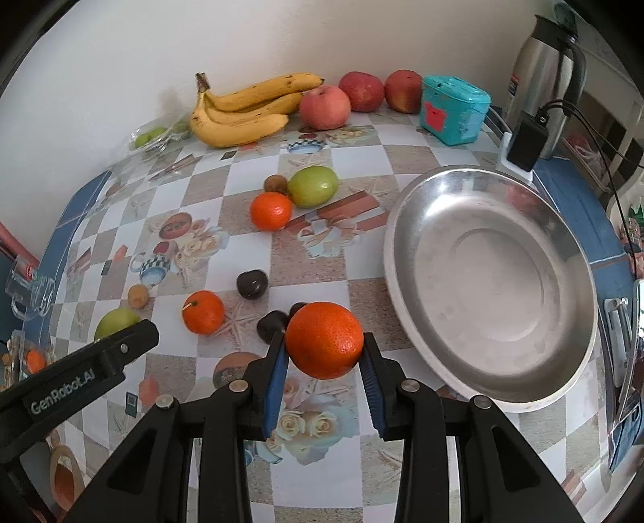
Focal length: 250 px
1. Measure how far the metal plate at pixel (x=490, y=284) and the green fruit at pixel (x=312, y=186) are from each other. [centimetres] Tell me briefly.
My estimate is 18 centimeters.
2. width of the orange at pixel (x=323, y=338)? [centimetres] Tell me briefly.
3 centimeters, roughly.
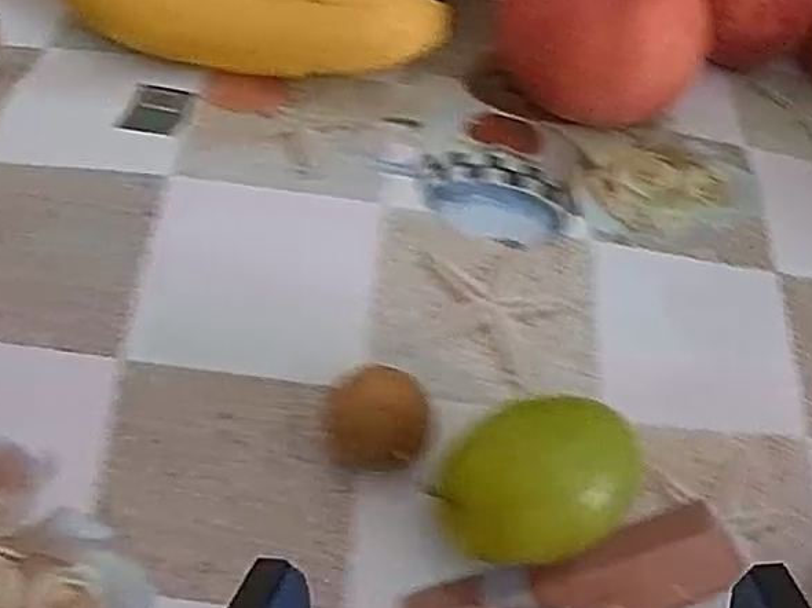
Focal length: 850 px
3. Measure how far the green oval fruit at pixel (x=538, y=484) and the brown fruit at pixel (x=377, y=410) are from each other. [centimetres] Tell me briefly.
My estimate is 4 centimeters.
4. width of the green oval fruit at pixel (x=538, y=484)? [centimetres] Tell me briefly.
5 centimeters, roughly.
